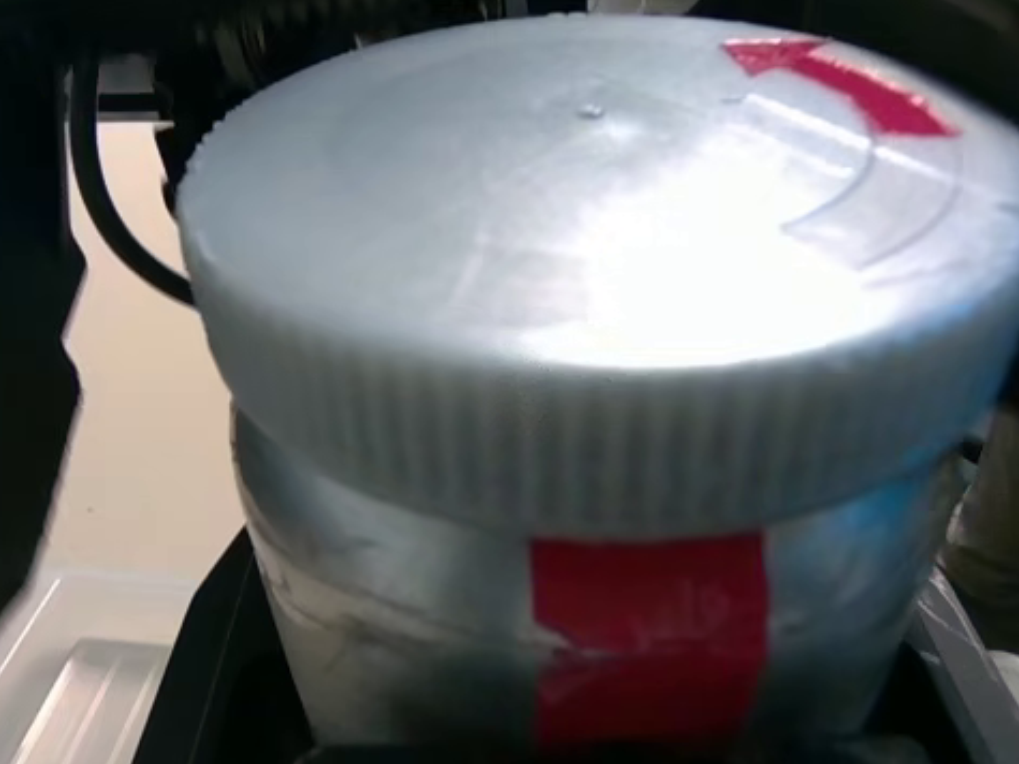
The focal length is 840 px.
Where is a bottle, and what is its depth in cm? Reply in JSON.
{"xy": [599, 601], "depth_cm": 5.8}
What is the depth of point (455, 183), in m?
0.06
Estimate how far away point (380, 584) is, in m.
0.06
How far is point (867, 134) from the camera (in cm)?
6.4
